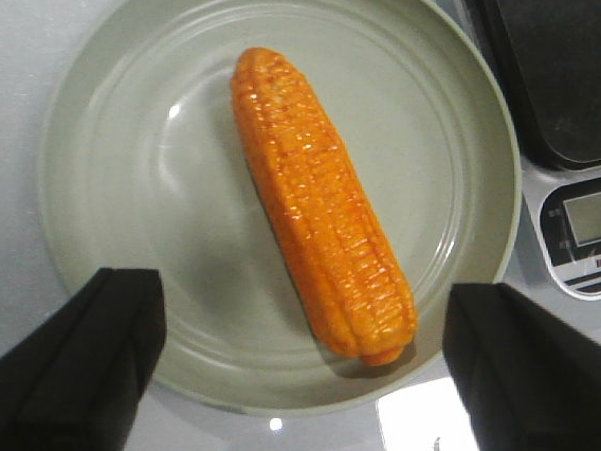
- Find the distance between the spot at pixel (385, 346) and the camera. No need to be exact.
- about 19 cm
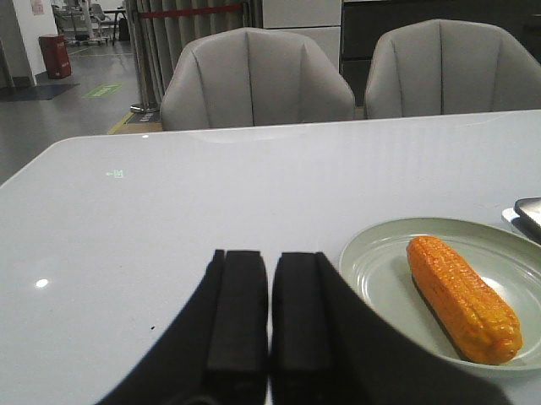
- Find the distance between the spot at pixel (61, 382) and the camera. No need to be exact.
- about 31 cm
